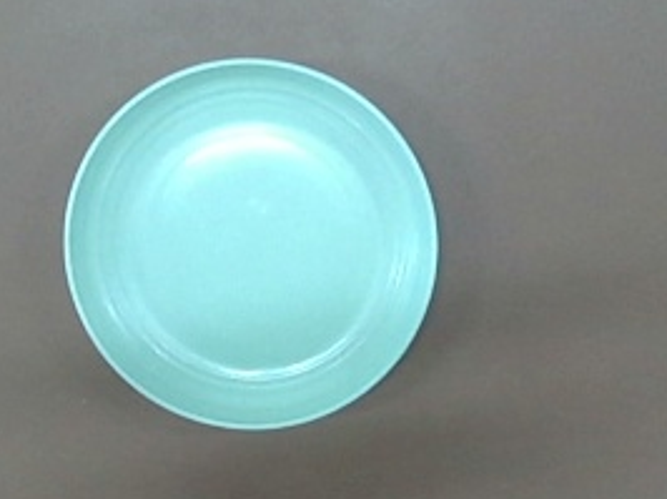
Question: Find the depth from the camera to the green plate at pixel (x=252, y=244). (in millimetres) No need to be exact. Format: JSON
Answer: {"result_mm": 534}

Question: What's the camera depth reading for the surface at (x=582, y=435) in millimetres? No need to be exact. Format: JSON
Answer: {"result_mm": 557}

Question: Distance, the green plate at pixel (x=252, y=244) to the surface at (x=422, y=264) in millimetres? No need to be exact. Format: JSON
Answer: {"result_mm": 93}

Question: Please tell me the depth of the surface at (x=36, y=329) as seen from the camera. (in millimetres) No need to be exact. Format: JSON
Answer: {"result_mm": 544}

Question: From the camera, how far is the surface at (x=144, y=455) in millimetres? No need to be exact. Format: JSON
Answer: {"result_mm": 553}

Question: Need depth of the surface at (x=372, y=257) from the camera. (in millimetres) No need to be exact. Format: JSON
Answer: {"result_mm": 535}

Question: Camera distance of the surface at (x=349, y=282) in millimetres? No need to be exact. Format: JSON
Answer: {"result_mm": 537}

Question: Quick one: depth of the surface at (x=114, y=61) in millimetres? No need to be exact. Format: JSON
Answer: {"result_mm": 528}

